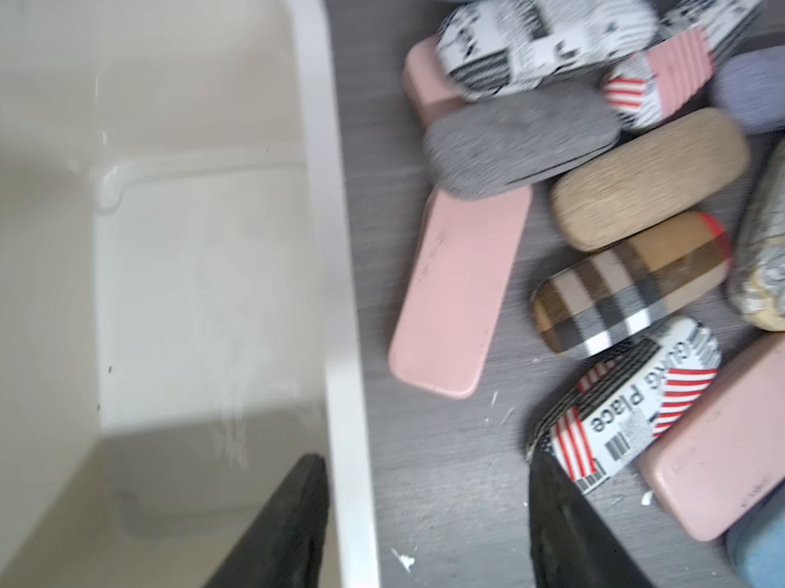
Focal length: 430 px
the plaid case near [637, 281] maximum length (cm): 15.6
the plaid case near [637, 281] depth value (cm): 30.3
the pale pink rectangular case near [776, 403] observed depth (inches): 12.4
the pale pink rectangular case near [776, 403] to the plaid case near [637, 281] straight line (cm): 14.1
